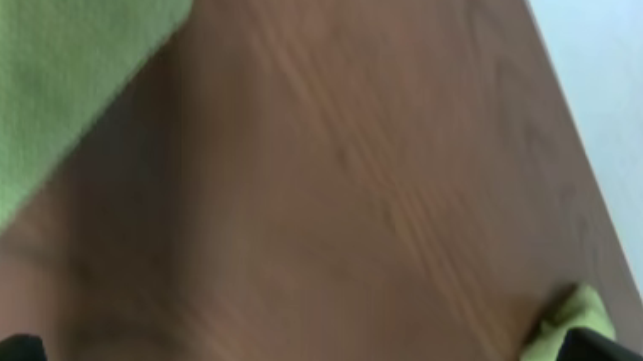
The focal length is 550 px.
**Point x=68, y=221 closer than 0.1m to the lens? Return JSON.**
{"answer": false}

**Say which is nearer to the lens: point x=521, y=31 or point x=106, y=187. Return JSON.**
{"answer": "point x=106, y=187"}

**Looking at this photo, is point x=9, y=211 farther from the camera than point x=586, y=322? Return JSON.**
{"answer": false}

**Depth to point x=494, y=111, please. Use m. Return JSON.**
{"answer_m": 0.623}

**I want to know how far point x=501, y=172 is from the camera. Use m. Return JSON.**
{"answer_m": 0.644}

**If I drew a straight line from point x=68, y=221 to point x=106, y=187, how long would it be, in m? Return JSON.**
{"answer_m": 0.028}

